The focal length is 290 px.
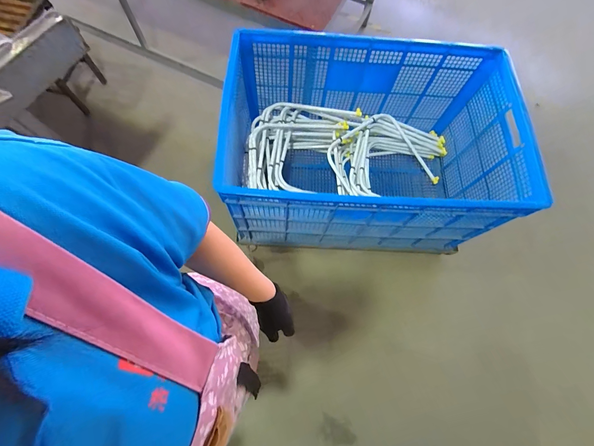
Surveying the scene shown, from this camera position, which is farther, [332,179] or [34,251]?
[332,179]

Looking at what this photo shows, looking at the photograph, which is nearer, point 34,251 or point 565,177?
point 34,251

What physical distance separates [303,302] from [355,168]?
0.677 meters

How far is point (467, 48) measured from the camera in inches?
43.66

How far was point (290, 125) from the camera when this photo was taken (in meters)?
1.349

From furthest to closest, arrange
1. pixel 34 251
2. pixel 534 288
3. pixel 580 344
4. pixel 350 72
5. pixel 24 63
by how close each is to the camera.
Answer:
pixel 534 288 > pixel 580 344 > pixel 350 72 > pixel 24 63 > pixel 34 251

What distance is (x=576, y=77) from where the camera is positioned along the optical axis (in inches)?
76.66

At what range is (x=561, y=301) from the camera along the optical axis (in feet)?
5.768

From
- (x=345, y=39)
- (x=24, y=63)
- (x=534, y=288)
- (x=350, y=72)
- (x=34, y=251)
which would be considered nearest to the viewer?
(x=34, y=251)

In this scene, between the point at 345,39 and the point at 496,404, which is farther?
the point at 496,404

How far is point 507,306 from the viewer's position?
6.052ft

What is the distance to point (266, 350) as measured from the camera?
1313 mm

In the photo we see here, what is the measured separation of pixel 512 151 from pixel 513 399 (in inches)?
53.04

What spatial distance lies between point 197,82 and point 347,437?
2.046 m

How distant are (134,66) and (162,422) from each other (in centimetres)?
228.0

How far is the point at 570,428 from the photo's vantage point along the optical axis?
1.362 m

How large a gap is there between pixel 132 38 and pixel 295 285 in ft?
7.523

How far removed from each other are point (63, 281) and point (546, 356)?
2243 millimetres

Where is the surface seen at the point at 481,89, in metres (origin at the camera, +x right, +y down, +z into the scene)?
(0.798, -0.576, 1.244)

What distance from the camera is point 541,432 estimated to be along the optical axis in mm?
1389

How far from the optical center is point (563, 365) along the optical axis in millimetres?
1563

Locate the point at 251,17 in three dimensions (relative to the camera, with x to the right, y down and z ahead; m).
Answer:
(-0.298, -1.343, 1.886)

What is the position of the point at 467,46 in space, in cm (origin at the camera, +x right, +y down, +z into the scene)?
(65.6, -67.5, 110.6)
